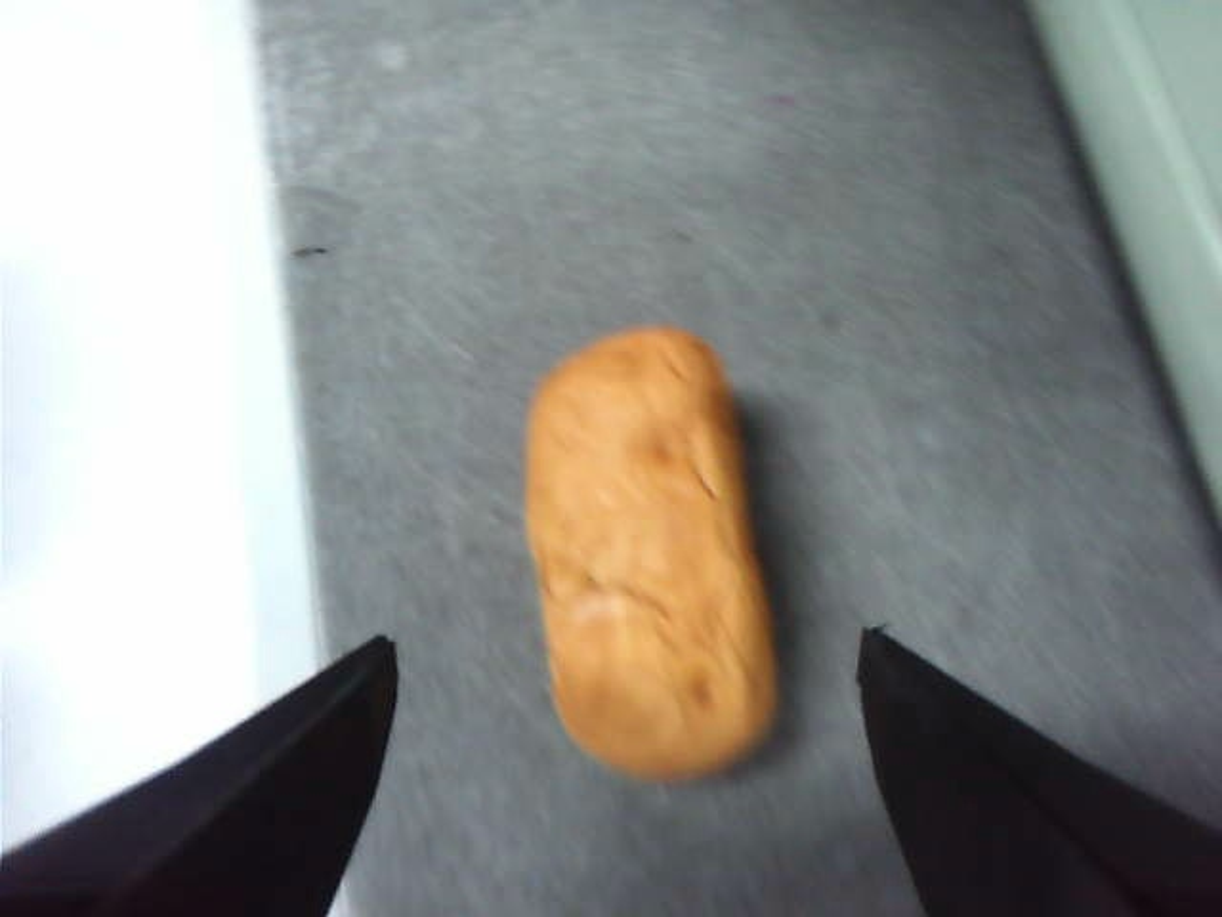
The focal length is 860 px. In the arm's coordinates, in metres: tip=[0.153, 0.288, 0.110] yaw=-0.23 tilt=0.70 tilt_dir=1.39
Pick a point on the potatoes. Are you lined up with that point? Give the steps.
Potatoes: pixel (652, 547)
Spot straight below the gripper: (638, 684)
Error right in the picture: about 0.003 m
Error up in the picture: about 0.025 m
Picture right, in the arm's axes = (cos(yaw), sin(yaw)) = (cos(-0.23), sin(-0.23)) = (0.974, -0.228)
Picture up, in the arm's axes = (-sin(yaw), cos(yaw)) = (0.228, 0.974)
Move = error right * picture right + error up * picture up = 0.003 * (0.974, -0.228) + 0.025 * (0.228, 0.974) = (0.009, 0.024) m
New position = tip + move = (0.153, 0.288) + (0.009, 0.024) = (0.162, 0.312) m
Length of the move = sqrt(0.009^2 + 0.024^2) = 0.026 m
Lined up (within 0.02 m)? 0.026 >= 0.02, so no
